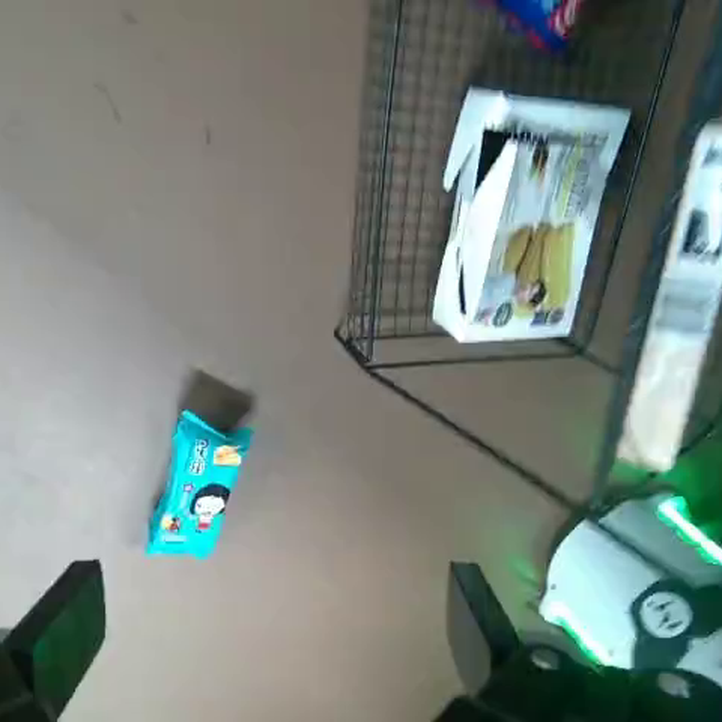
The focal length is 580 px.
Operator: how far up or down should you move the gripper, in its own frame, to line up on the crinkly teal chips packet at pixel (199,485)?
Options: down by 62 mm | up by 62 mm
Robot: down by 62 mm
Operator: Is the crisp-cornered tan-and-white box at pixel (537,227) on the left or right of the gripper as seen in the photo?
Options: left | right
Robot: right
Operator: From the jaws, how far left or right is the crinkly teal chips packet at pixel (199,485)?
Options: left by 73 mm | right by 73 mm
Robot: left by 73 mm
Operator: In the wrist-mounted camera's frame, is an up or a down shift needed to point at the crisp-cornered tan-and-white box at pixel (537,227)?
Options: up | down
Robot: up
